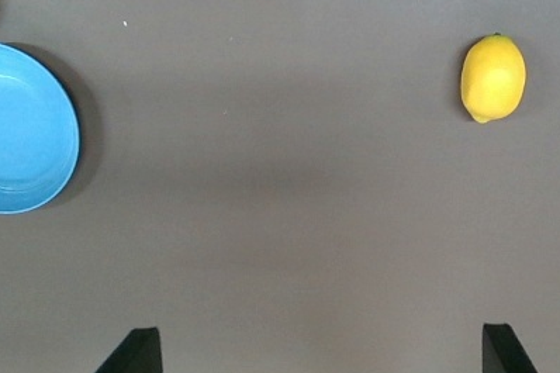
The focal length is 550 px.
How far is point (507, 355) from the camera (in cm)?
12.9
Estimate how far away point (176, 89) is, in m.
0.609
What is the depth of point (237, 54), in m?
0.597
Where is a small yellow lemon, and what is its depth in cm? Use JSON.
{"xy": [493, 75], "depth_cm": 53.0}
